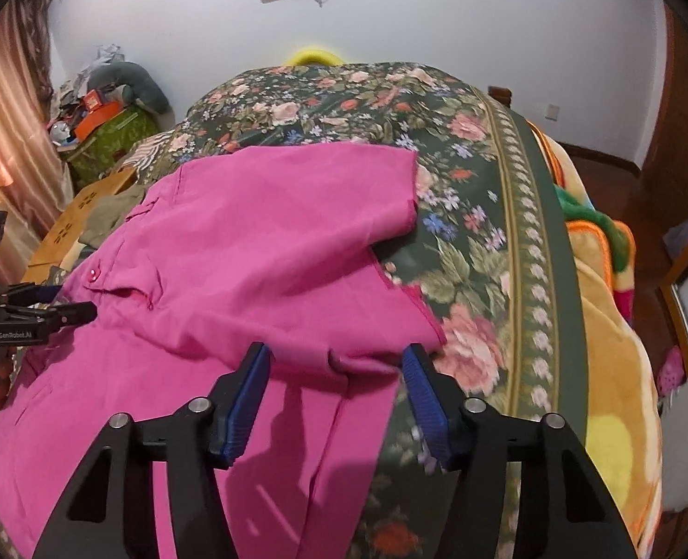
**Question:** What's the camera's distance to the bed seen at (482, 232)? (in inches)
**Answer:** I'd estimate 7.9 in.

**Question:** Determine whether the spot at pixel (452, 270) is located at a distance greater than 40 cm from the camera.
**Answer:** No.

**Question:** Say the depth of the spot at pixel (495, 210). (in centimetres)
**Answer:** That's 21.1 cm.

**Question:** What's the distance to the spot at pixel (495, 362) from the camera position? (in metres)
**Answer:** The depth is 0.145 m.

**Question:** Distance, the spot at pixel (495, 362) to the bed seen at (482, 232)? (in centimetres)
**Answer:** It comes to 10.2 cm.

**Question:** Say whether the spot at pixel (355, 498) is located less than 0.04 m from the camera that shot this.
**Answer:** No.

